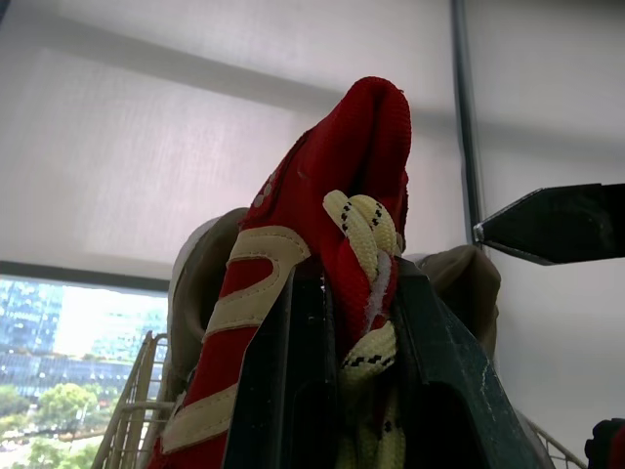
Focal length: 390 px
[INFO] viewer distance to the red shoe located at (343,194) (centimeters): 8.5
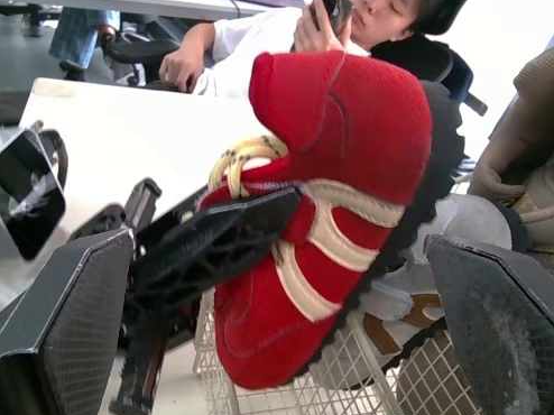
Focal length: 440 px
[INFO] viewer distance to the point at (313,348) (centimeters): 17.0
